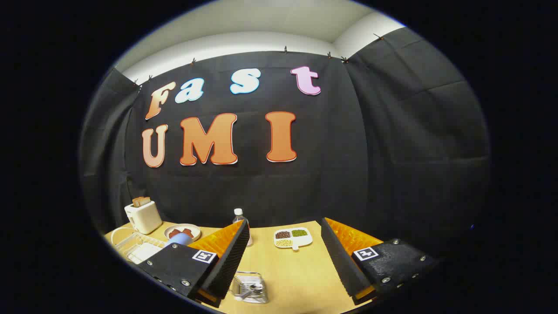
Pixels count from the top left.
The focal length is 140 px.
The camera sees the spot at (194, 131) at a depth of 64 cm.
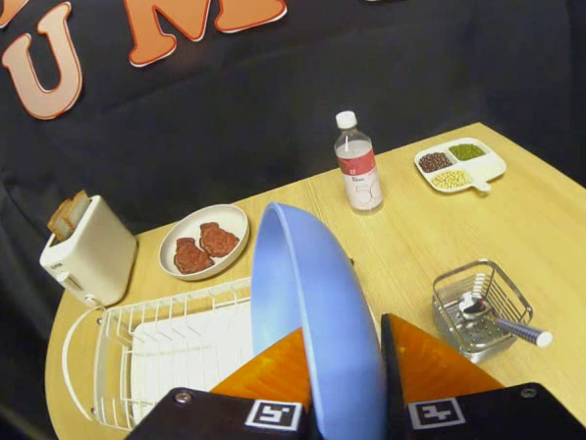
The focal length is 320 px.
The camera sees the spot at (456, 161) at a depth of 51 cm.
